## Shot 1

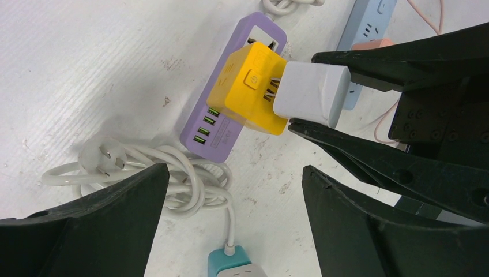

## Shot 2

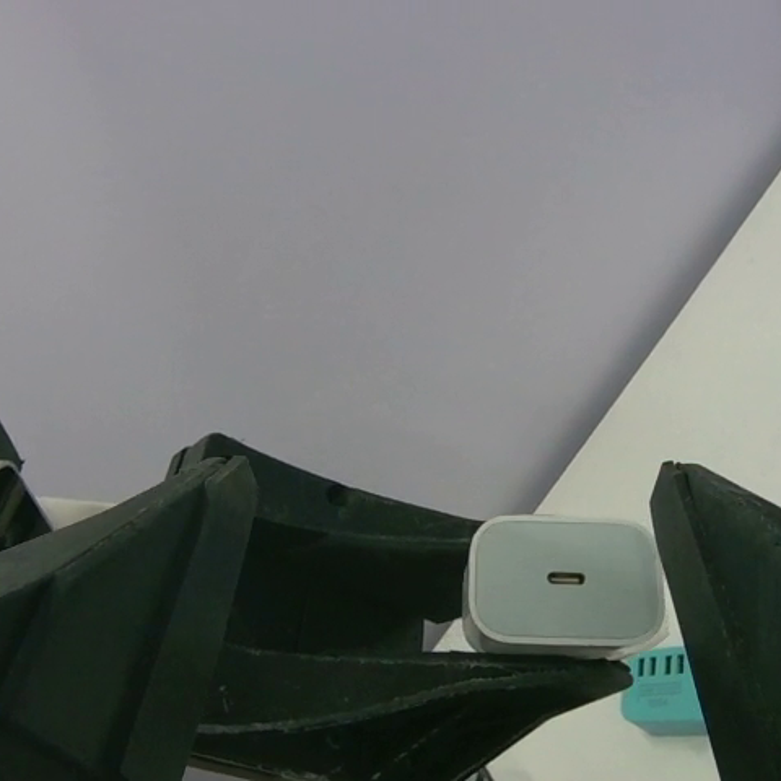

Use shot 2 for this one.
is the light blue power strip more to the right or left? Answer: Right.
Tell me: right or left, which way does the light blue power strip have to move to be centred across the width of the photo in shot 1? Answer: Left.
